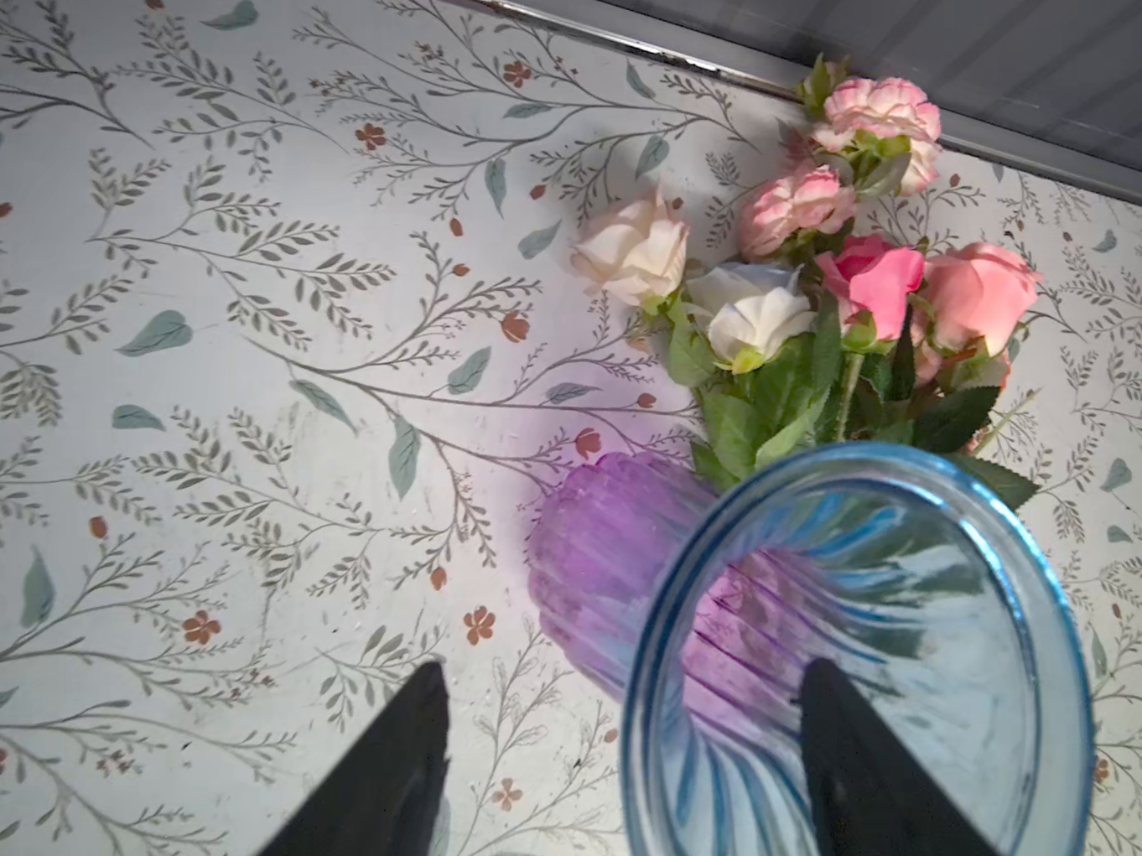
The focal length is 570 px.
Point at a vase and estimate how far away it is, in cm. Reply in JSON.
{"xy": [865, 560], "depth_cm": 14.0}
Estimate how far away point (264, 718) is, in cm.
26.8
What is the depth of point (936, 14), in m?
0.366
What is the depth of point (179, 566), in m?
0.268
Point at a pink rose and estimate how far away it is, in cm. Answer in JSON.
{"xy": [870, 277], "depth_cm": 28.1}
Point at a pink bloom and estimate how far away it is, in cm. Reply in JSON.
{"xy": [803, 199], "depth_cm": 31.6}
